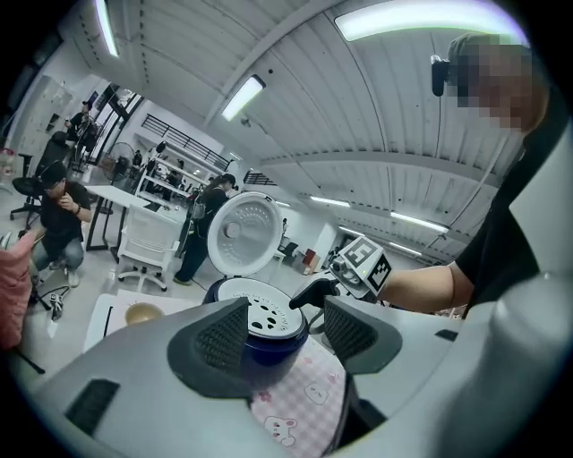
If you measured from the camera, would pixel (x=384, y=256) or pixel (x=207, y=339) be closer?
Answer:
pixel (x=207, y=339)
Is pixel (x=389, y=173) out past 11 feet from the camera? Yes or no?
Answer:
no
what is distance of pixel (x=332, y=218) to the camera
No need to be exact. Don't use digits.
Answer:
fifteen feet
